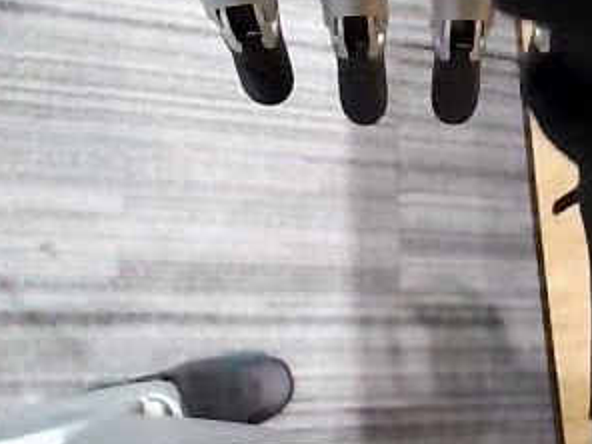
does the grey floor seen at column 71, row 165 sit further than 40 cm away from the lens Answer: yes
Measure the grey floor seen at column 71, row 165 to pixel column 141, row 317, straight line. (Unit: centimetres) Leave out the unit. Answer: 17.3
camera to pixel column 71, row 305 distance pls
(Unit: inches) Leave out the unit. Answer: 25.3
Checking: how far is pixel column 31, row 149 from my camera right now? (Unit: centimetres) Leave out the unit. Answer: 68.7
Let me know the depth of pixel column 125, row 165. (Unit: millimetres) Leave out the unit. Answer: 689
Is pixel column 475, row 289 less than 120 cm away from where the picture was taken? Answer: yes
